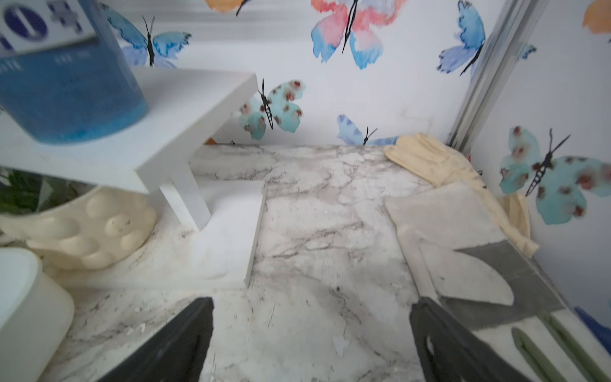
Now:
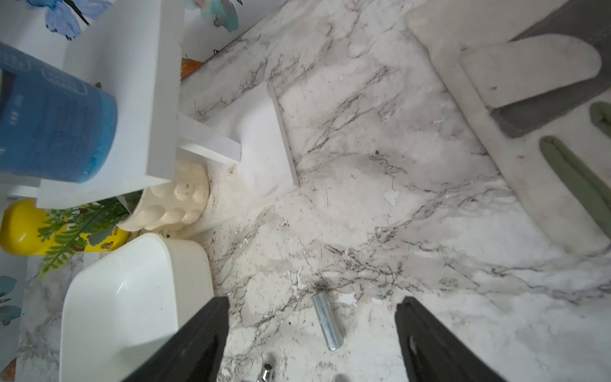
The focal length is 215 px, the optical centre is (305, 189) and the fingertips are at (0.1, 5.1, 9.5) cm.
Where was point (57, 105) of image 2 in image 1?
[105, 79]
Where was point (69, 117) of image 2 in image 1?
[105, 92]
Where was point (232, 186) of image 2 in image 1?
[174, 251]
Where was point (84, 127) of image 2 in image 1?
[109, 106]
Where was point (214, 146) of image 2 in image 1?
[188, 202]
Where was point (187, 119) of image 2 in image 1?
[186, 166]
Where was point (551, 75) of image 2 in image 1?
[481, 289]
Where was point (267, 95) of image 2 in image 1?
[260, 191]
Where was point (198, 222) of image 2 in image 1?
[99, 272]
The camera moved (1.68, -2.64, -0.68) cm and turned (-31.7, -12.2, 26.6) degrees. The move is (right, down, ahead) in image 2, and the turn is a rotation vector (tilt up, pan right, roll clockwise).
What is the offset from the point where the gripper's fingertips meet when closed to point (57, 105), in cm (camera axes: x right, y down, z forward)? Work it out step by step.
In image 1: (105, 79)
Lens distortion: small
Corrected for the turn = (105, 79) rotated by (31.7, 12.2, -26.6) degrees = (67, 46)
Shift in y = 46 - 105 = -59 px
Pixels from centre = 46 - 189 = -143 px
Depth = (focal length × move down - pixels from centre × move ahead) / shift = (215 × (-2.64) - (-143) × (-0.68)) / (-59) = (-567.6 - 97.24) / (-59) = -664.84 / (-59) = 11.3 cm
Right of the camera ≈ -13.1 cm
Down from the camera ≈ -4.1 cm
From the fingertips = (right, down, depth) - fingertips = (-13.1, -4.1, 11.3) - (0.1, 5.1, 9.5) = (-13.2, -9.2, 1.8) cm
Would closing now pinch that exact spot? no
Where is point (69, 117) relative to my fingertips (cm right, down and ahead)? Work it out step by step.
In image 1: (105, 92)
Lens distortion: small
Corrected for the turn = (105, 92) rotated by (31.7, 12.2, -26.6) degrees = (81, 61)
Shift in y = 61 - 117 = -56 px
Pixels from centre = 61 - 189 = -128 px
Depth = (focal length × move down - pixels from centre × move ahead) / shift = (215 × (-2.64) - (-128) × (-0.68)) / (-56) = (-567.6 - 87.04) / (-56) = -654.64 / (-56) = 11.7 cm
Right of the camera ≈ -13.0 cm
Down from the camera ≈ -3.7 cm
From the fingertips = (right, down, depth) - fingertips = (-13.0, -3.7, 11.7) - (0.1, 5.1, 9.5) = (-13.1, -8.8, 2.2) cm
Would closing now pinch that exact spot? no
